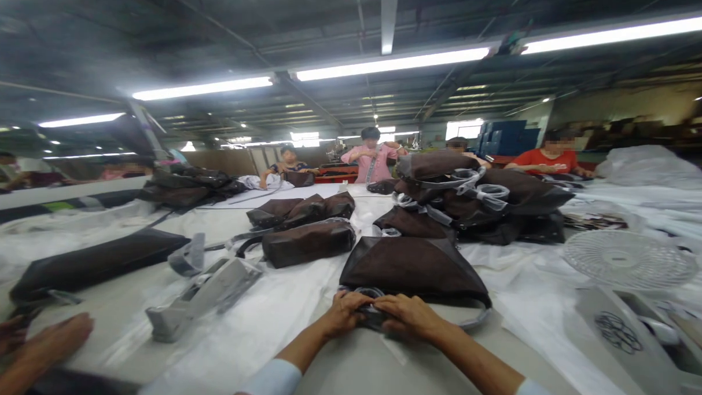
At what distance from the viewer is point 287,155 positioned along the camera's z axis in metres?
2.01

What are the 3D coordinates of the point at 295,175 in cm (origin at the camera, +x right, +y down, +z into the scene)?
(-57.6, -30.6, 185.9)

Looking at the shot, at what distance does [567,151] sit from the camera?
158.4cm

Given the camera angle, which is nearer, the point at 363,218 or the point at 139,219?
the point at 363,218

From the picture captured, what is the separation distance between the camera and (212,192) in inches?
56.58

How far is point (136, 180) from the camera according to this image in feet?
5.14

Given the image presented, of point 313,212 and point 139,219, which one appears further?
point 139,219

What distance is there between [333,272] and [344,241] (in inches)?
5.05

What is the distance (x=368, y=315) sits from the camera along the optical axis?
15.91 inches

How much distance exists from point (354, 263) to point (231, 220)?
0.93 m

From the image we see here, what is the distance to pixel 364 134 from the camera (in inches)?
63.60

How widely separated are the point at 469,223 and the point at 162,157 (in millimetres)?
2463

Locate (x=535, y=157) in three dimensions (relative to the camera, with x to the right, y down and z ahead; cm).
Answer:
(173.5, -50.1, 165.2)

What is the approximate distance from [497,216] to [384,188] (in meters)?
0.80

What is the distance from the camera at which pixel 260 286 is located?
538mm

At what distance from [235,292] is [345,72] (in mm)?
1588

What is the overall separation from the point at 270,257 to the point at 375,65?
5.255 feet

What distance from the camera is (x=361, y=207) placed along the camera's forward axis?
3.510 ft

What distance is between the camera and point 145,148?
160.9 cm

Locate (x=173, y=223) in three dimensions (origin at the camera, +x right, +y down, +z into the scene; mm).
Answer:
(-1068, 203, 1111)
